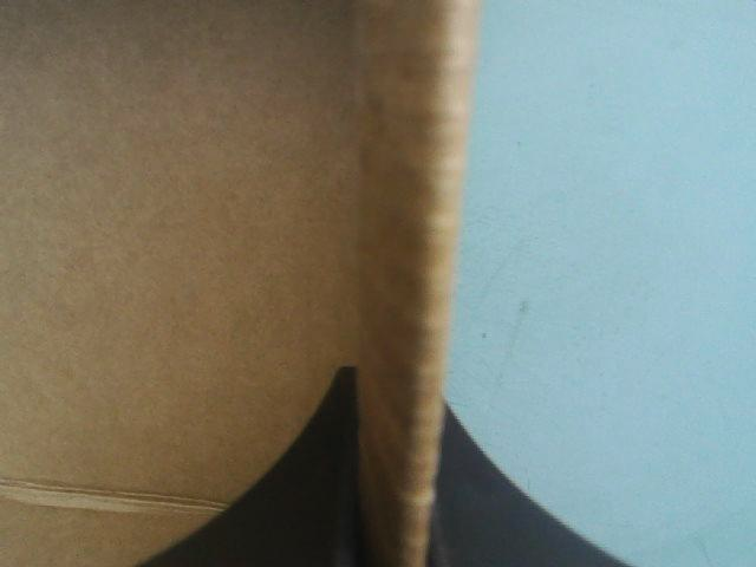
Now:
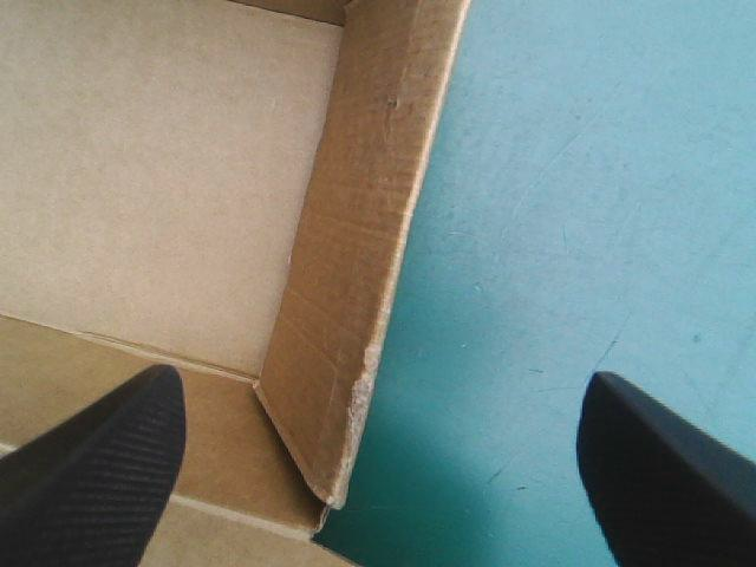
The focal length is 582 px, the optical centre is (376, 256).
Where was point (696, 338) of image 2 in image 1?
[488, 335]
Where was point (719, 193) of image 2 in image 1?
[491, 250]
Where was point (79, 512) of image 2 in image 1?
on the gripper
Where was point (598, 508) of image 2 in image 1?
on the gripper
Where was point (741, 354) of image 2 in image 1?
[516, 343]
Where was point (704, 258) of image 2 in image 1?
[487, 287]
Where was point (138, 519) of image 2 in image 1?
on the gripper
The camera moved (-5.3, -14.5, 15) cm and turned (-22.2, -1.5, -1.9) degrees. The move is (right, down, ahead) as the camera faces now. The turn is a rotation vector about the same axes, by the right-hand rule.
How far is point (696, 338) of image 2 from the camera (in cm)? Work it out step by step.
Match in image 1: (488, 335)
Lens distortion: small
Without the rotation = (488, 335) rotated by (22.2, 1.5, 1.9) degrees = (508, 110)
Shift in y = 110 - 338 = -228 px
Pixels from centre = 110 - 256 = -146 px
Depth = (focal length × move down - pixels from centre × move ahead) / shift = (582 × (-14.5) - (-146) × 15) / (-228) = (-8439 - (-2190)) / (-228) = -6249 / (-228) = 27.4 cm
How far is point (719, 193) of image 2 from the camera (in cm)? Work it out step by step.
Match in image 1: (491, 250)
Lens distortion: small
Without the rotation = (491, 250) rotated by (22.2, 1.5, 1.9) degrees = (522, 15)
Shift in x = 522 - 719 = -197 px
Pixels from centre = 522 - 376 = 146 px
Depth = (focal length × move right - pixels from centre × move ahead) / shift = (582 × (-5.3) - 146 × 15) / (-197) = (-3084.6 - 2190) / (-197) = -5274.6 / (-197) = 26.8 cm
